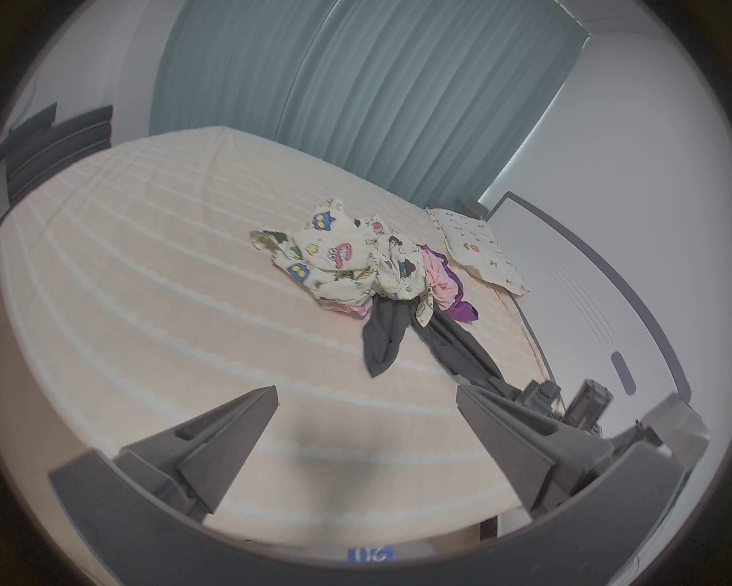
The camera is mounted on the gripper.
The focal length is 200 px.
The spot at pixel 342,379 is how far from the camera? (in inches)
about 10.5 in
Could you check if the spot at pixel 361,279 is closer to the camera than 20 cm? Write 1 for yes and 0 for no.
0
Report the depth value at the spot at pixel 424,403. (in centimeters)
about 29.5 cm
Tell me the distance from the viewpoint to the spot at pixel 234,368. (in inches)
about 8.2 in
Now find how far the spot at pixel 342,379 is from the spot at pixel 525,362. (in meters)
about 0.663 m
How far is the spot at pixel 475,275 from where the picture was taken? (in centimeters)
about 78.5 cm
